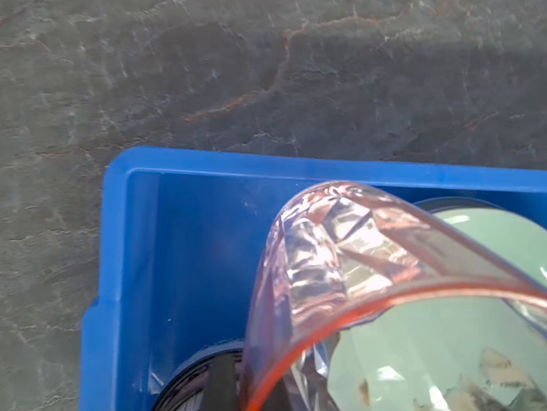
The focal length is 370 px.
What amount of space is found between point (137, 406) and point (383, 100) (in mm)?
275

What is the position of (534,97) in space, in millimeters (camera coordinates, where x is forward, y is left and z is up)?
(332, -219, 88)

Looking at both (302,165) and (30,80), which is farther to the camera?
(30,80)

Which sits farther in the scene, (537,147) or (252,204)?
(537,147)

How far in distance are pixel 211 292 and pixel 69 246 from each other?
0.114m

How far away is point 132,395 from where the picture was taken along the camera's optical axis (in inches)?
9.03

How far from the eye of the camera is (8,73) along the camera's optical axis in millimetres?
251

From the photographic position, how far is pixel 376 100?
30.6cm

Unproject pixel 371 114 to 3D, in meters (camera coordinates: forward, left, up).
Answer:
(0.307, -0.078, 0.070)

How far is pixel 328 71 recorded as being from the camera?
29.6cm

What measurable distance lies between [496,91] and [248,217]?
0.230 meters

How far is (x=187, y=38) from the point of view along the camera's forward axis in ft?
0.894

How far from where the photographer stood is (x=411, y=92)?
31.1 centimetres

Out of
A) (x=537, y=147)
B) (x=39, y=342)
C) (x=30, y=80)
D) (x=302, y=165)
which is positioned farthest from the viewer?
(x=537, y=147)

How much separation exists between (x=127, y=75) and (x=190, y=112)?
0.055 meters

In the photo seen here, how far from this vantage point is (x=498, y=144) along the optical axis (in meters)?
0.331

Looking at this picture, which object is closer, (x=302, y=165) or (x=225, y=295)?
(x=302, y=165)

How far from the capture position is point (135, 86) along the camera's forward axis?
0.270m

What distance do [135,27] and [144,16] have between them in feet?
0.034

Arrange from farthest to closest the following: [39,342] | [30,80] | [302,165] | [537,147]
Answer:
[537,147] → [39,342] → [30,80] → [302,165]

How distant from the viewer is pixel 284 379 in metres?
0.093

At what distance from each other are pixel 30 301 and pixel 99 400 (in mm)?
126

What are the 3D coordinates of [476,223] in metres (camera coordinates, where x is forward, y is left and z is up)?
(0.282, -0.141, -0.010)
